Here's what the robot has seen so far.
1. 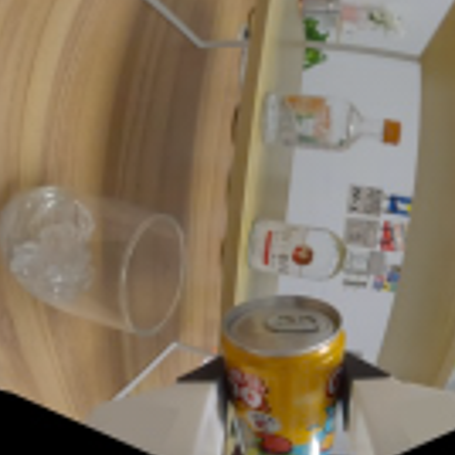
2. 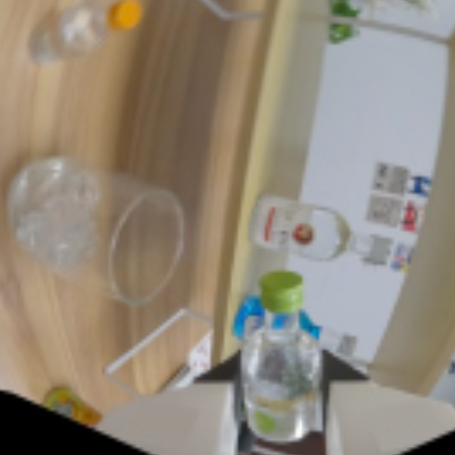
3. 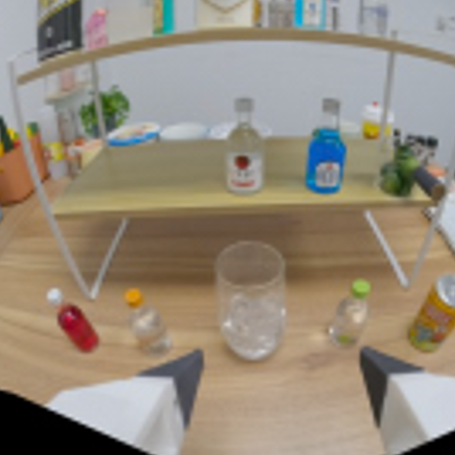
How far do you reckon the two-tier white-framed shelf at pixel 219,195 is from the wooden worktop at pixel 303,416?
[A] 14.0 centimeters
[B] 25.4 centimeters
[B]
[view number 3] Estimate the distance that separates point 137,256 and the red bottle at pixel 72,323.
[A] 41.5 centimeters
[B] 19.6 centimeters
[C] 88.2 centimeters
[B]
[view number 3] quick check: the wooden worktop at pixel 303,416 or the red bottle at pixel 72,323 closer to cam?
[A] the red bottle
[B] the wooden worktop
[B]
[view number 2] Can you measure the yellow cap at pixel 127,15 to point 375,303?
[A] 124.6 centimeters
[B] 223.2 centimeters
[B]
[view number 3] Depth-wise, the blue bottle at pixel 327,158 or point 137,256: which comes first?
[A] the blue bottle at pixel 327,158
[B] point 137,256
[A]
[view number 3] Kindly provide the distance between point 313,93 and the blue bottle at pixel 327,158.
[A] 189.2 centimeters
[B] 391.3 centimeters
[A]
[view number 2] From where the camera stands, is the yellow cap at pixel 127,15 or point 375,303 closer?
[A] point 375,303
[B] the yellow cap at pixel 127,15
[B]
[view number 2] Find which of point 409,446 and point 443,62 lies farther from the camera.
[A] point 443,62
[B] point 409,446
[A]
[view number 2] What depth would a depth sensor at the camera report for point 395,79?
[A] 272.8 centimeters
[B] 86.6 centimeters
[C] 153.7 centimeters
[C]
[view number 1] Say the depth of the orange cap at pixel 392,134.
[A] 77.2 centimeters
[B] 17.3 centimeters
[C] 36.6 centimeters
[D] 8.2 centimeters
[B]
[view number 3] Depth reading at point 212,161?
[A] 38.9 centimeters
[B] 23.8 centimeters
[A]
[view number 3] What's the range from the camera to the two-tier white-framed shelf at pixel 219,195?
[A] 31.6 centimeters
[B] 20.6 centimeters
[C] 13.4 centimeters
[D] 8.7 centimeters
[A]
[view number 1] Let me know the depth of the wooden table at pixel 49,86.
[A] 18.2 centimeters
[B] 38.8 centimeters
[A]
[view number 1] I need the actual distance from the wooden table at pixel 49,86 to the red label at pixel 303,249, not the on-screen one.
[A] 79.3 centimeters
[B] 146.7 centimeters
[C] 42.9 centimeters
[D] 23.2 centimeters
[D]
